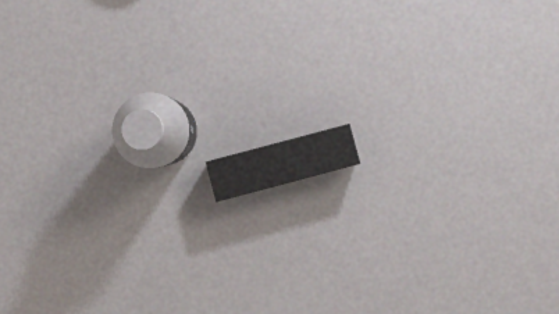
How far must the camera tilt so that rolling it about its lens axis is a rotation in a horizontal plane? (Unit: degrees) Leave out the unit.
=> 1
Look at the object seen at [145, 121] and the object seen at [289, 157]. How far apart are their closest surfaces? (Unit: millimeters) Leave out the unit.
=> 17
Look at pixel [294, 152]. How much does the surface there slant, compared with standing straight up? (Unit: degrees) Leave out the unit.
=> 90
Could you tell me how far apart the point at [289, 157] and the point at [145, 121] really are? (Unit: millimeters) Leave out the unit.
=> 165
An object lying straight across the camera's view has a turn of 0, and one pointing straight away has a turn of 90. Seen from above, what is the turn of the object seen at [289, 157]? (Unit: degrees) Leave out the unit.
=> 15
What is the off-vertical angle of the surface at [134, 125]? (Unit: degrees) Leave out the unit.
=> 90
